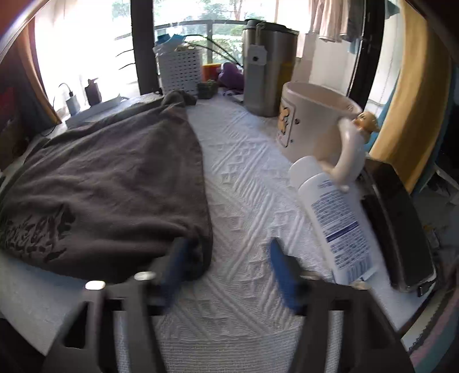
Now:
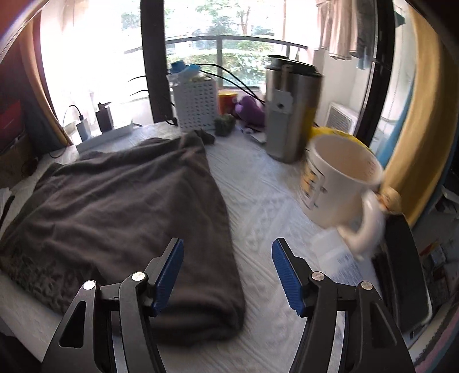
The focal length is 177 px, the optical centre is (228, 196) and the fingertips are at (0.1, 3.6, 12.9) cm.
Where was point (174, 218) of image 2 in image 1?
[149, 157]
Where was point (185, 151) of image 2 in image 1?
[165, 107]
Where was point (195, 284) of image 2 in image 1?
[161, 212]
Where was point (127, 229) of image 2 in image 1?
[103, 170]
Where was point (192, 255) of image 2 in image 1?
[162, 187]
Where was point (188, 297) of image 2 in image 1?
[150, 222]
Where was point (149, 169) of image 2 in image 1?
[129, 123]
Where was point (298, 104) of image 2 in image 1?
[274, 61]
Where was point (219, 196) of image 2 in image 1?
[194, 138]
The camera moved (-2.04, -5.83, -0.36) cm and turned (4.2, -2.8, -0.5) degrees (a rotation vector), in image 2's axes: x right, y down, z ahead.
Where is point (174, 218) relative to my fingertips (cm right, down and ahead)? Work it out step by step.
In image 1: (149, 157)
Lens distortion: too large to triangulate
Depth ≈ 19.6 cm
Right of the camera ≈ -6.2 cm
Down from the camera ≈ 2.5 cm
Offset = (right, down, depth) − fingertips = (-6.2, 2.5, 19.6) − (0.1, 3.6, 12.9) = (-6.3, -1.1, 6.7) cm
Is that point where the fingertips would close? no
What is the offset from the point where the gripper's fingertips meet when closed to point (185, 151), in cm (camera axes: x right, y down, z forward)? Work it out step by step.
In image 1: (165, 107)
Lens distortion: too large to triangulate
Depth ≈ 27.9 cm
Right of the camera ≈ -7.2 cm
Down from the camera ≈ -7.5 cm
Offset = (right, down, depth) − fingertips = (-7.2, -7.5, 27.9) − (0.1, 3.6, 12.9) = (-7.3, -11.1, 15.0) cm
Is that point where the fingertips would close? no
